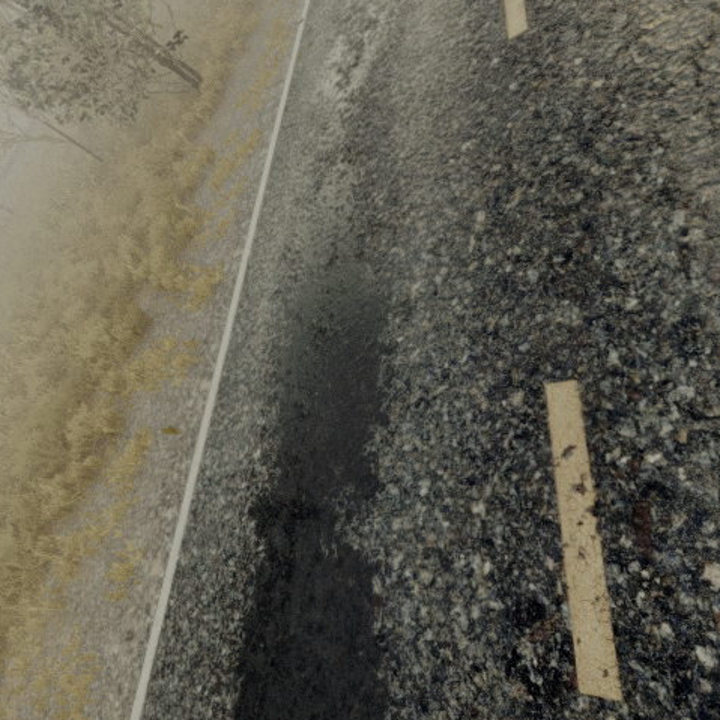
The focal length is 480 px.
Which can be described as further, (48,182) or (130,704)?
(48,182)

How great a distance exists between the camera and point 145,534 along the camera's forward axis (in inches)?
205

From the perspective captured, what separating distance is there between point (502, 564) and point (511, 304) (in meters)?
1.62

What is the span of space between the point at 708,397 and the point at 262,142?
23.6ft

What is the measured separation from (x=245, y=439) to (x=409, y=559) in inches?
82.3

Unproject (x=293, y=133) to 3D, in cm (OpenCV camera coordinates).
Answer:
(-95, -323, 667)

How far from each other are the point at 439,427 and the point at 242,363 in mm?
2600

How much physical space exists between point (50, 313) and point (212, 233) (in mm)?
4942

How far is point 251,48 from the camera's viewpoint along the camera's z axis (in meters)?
10.1

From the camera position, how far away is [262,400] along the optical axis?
4.59 metres

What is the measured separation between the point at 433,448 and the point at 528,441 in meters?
0.61

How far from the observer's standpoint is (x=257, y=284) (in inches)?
219

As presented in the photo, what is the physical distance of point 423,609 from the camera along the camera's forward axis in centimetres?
284

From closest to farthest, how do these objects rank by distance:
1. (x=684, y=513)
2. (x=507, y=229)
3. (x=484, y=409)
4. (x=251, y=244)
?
(x=684, y=513), (x=484, y=409), (x=507, y=229), (x=251, y=244)

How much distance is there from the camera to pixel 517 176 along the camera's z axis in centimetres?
373

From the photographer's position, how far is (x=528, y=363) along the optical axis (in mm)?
3064

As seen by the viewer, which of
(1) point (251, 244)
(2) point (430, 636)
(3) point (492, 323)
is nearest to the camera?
(2) point (430, 636)

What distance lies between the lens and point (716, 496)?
7.50 ft

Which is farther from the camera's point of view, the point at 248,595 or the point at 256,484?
the point at 256,484

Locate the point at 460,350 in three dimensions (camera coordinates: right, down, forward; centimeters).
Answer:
(69, -7, 340)

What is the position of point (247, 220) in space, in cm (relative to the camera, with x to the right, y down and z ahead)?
(-164, -202, 676)

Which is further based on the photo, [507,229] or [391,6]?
[391,6]

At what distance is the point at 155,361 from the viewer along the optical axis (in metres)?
6.46
